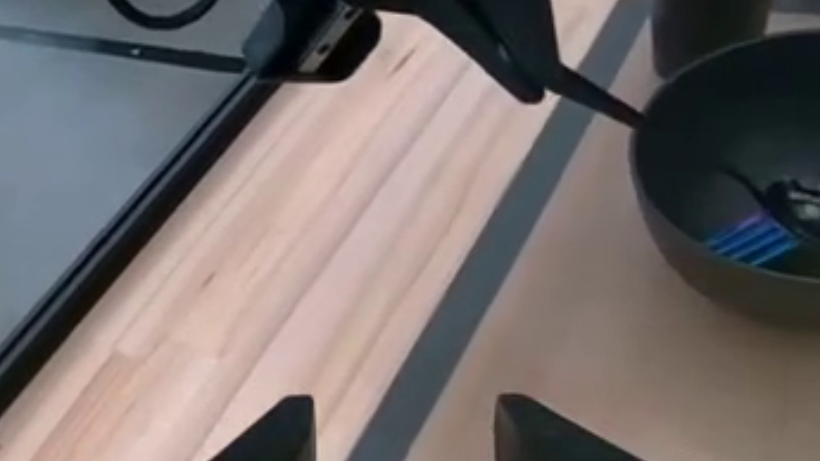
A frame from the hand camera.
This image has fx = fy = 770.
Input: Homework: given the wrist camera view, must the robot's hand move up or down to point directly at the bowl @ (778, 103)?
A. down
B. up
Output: B
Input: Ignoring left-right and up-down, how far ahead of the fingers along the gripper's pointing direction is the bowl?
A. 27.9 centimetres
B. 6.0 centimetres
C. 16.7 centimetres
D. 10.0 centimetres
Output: A
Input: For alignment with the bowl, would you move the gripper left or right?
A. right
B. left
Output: A
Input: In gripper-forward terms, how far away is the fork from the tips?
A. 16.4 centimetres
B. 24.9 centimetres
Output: B
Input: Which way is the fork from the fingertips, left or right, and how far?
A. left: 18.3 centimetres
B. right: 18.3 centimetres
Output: B
